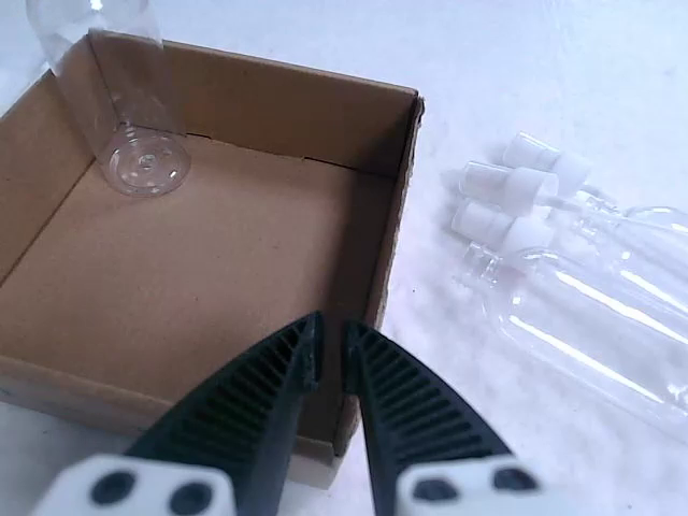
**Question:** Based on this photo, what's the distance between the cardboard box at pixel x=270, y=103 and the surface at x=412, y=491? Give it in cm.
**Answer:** 19.3 cm.

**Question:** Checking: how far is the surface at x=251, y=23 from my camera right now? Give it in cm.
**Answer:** 31.2 cm.

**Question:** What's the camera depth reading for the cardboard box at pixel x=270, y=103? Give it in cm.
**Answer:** 22.5 cm.

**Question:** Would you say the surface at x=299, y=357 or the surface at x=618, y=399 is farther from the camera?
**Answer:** The surface at x=618, y=399.

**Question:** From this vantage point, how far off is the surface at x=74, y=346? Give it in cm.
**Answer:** 18.9 cm.

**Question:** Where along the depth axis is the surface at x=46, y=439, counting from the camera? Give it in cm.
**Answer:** 17.1 cm.

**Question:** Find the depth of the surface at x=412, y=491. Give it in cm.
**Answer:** 7.2 cm.

